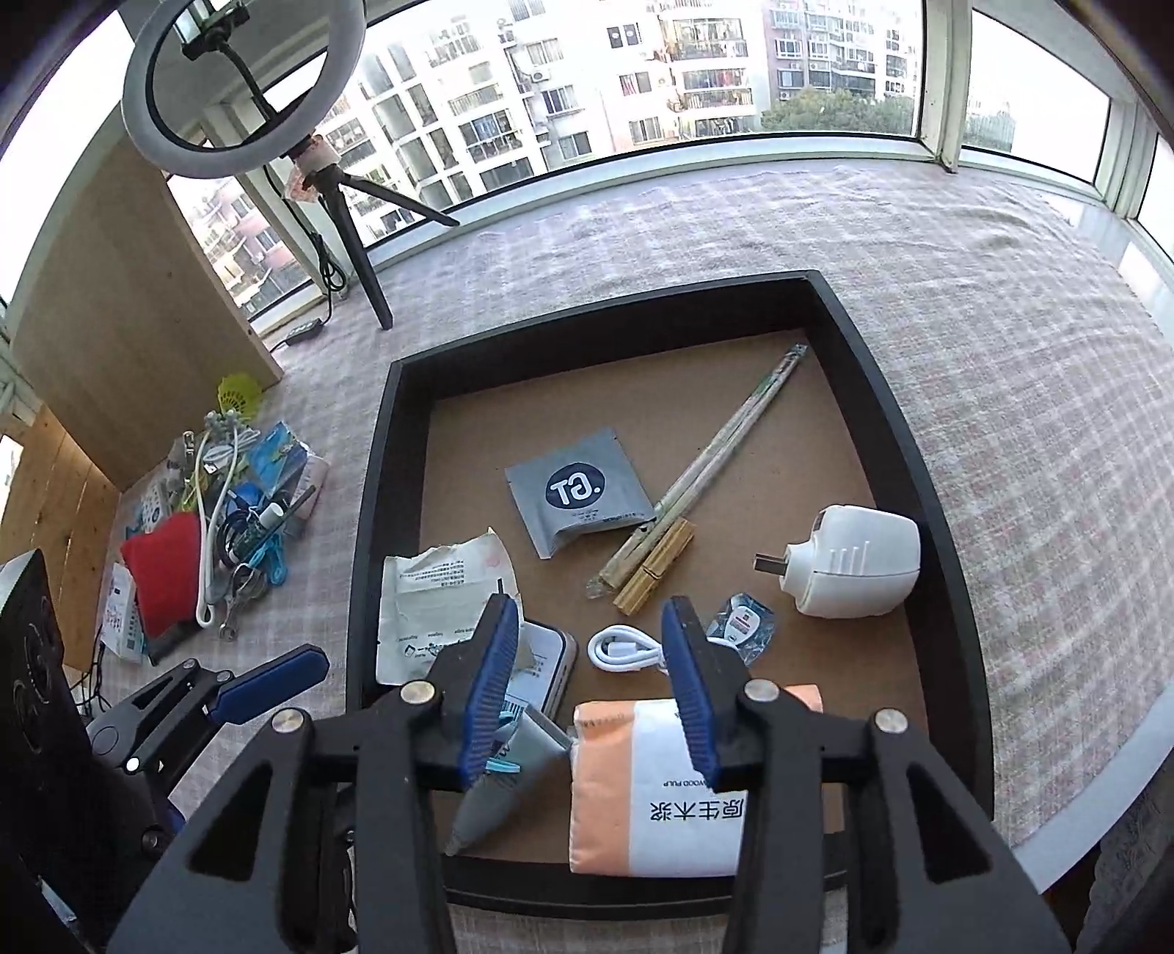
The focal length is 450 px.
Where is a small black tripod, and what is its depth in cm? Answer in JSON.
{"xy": [354, 249], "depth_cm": 35.7}
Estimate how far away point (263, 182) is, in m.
0.31
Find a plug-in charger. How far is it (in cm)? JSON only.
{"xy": [859, 569], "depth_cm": 16.7}
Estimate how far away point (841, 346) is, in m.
0.23
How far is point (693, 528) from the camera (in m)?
0.25
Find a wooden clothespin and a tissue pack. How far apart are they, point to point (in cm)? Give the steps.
Wooden clothespin: pixel (657, 566), depth ≈ 23.5 cm
Tissue pack: pixel (661, 793), depth ≈ 15.0 cm
Offset across the image ≈ 8.2 cm
Depth offset = 23.5 − 15.0 = 8.5 cm
Straight-line distance = √(offset across the image² + depth offset²) = √(8.2² + 8.5²) = 11.8 cm
